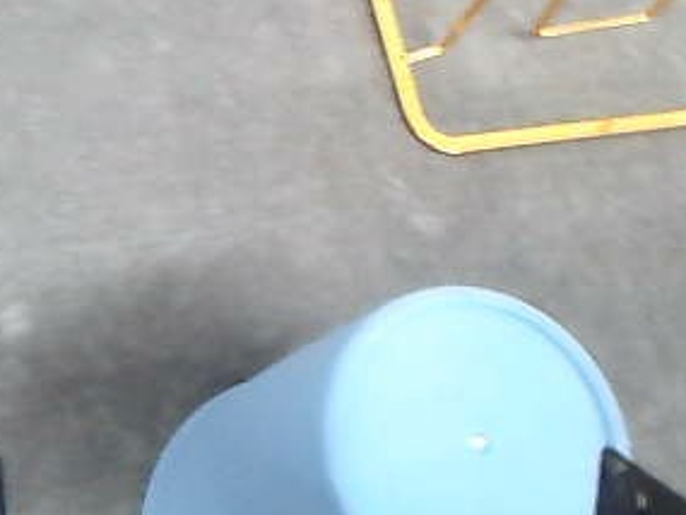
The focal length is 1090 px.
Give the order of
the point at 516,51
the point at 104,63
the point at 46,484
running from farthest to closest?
the point at 516,51 > the point at 104,63 > the point at 46,484

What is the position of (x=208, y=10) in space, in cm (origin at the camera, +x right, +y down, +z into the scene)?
(-4.2, -7.8, 34.0)

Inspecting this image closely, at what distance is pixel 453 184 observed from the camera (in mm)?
343

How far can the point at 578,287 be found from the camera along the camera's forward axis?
34.2 cm

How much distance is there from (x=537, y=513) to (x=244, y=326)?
0.13 m

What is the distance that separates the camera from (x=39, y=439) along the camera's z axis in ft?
0.90

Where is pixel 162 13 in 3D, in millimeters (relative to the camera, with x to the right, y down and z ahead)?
(-56, -76, 334)

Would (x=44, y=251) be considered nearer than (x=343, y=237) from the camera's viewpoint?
Yes

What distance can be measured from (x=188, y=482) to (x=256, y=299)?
0.244 ft

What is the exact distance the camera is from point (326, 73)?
34.4cm

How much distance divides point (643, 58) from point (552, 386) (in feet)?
0.73

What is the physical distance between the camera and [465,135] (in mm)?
350

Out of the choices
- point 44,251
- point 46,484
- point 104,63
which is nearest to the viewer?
point 46,484

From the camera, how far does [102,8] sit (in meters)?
0.33

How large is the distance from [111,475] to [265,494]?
0.290 feet

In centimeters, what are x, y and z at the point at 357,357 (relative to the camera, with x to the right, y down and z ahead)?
(0.2, 1.7, 18.8)

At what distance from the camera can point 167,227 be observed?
0.31 m

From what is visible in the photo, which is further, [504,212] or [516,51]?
[516,51]

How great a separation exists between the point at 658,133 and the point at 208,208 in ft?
0.53

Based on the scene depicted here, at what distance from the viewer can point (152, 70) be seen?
32.5 cm

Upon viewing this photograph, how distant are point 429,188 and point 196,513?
0.466 ft

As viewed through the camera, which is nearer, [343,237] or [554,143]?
[343,237]

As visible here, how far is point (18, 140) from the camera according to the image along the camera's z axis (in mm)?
303
